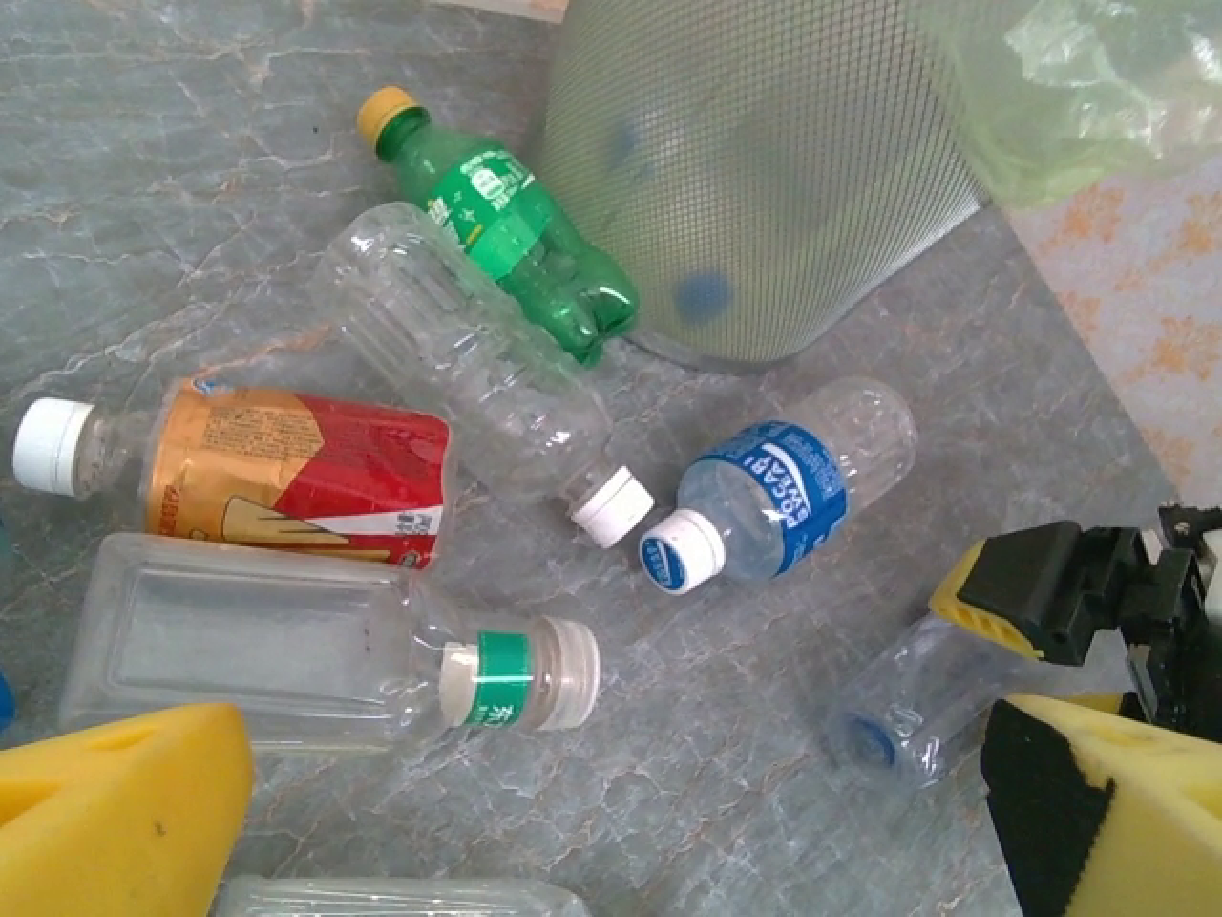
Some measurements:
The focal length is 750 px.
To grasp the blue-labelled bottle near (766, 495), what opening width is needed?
Something like 5.9 cm.
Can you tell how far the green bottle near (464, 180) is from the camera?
Close to 32.8 cm.
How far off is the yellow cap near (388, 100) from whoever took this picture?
Its depth is about 35.1 cm.
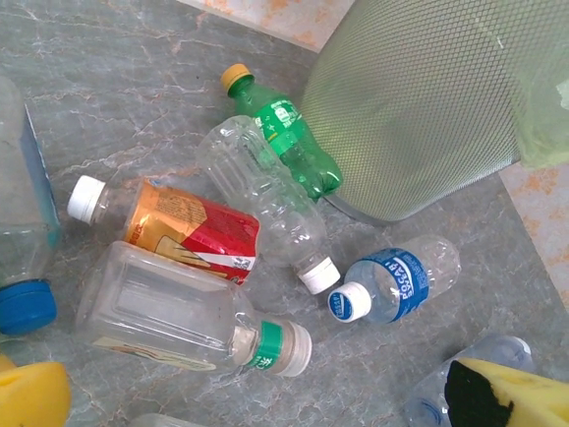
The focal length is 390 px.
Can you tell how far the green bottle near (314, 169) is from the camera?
Close to 35.8 cm.
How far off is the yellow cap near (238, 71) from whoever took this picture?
Its depth is about 38.5 cm.
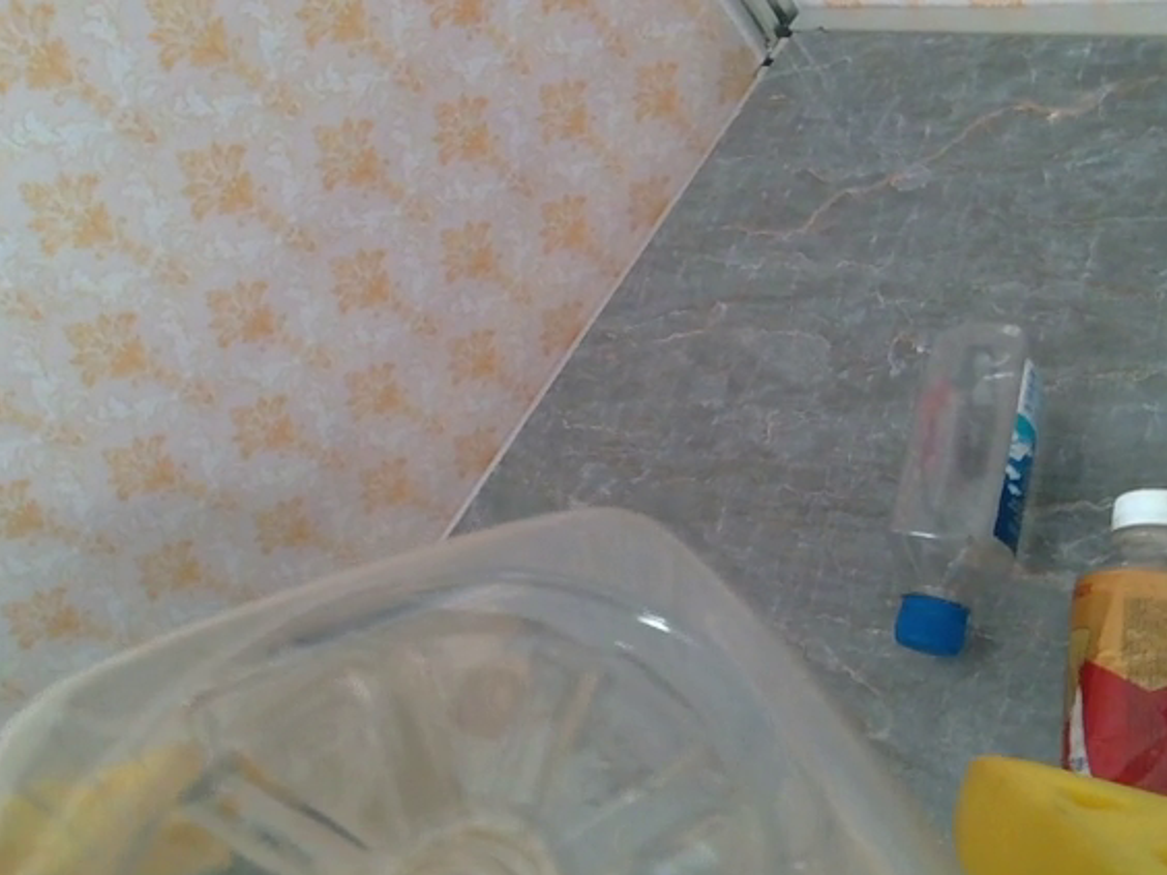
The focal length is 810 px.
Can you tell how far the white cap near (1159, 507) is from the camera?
Close to 32.8 cm.
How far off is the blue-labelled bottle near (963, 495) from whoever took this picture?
Its depth is about 37.7 cm.
